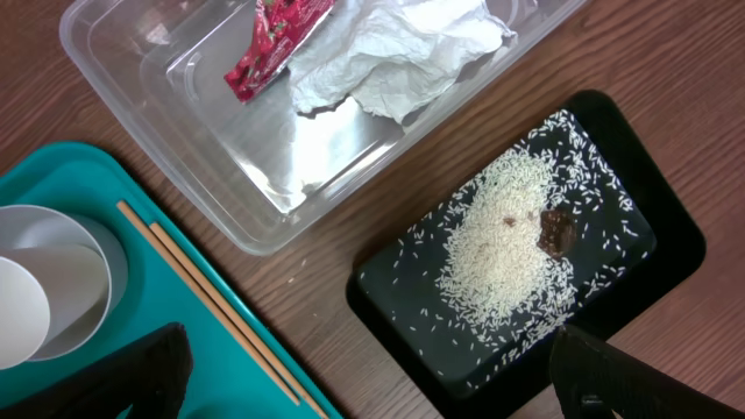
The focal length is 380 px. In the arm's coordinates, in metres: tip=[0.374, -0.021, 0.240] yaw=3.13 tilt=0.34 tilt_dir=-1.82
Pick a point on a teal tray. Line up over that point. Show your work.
Teal tray: pixel (71, 179)
Going straight down, the gripper lands at: (347, 219)
Error right in the image: about -0.235 m
Error up in the image: about 0.034 m
Image right, in the arm's axes = (cos(yaw), sin(yaw)) = (cos(3.13), sin(3.13)) = (-1.000, 0.012)
Image up, in the arm's axes = (-sin(yaw), cos(yaw)) = (-0.012, -1.000)
Move = error right * image right + error up * image up = -0.235 * (-1.000, 0.012) + 0.034 * (-0.012, -1.000) = (0.235, -0.037) m
New position = tip + move = (0.374, -0.021) + (0.235, -0.037) = (0.609, -0.058) m
Distance to move = sqrt(0.235^2 + (-0.037)^2) = 0.238 m
Already lined up (within 0.02 m)? 0.238 >= 0.02, so no
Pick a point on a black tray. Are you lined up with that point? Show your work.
Black tray: pixel (676, 243)
Going straight down, the gripper lands at: (347, 219)
Error right in the image: about 0.303 m
Error up in the image: about -0.020 m
Image right, in the arm's axes = (cos(yaw), sin(yaw)) = (cos(3.13), sin(3.13)) = (-1.000, 0.012)
Image up, in the arm's axes = (-sin(yaw), cos(yaw)) = (-0.012, -1.000)
Move = error right * image right + error up * image up = 0.303 * (-1.000, 0.012) + (-0.020) * (-0.012, -1.000) = (-0.303, 0.024) m
New position = tip + move = (0.374, -0.021) + (-0.303, 0.024) = (0.071, 0.003) m
Distance to move = sqrt((-0.303)^2 + 0.024^2) = 0.304 m
Lined up (within 0.02 m)? 0.304 >= 0.02, so no
